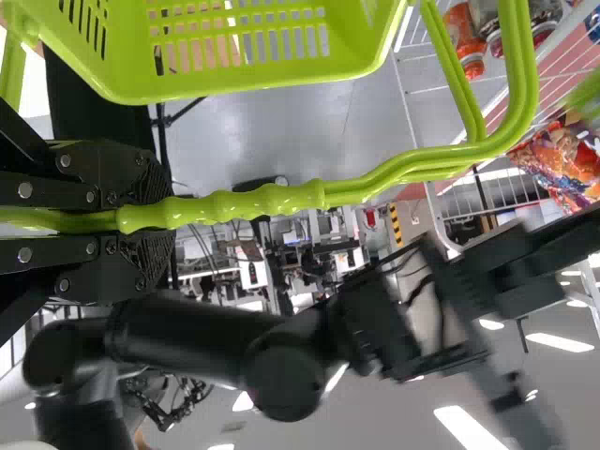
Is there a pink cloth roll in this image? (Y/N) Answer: N
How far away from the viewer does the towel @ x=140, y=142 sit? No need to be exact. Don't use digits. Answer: towel not visible
Depth of pixel x=342, y=38 from the viewer? No need to be exact. Don't use digits. Answer: thirty-four centimetres
What's the additional depth of pixel x=58, y=366 compared with the basket @ x=279, y=73? No need to be exact. Don't use digits. Answer: six centimetres
What is the distance between the camera and pixel x=423, y=363? No need to be exact. Don't use digits. Answer: twenty-nine centimetres
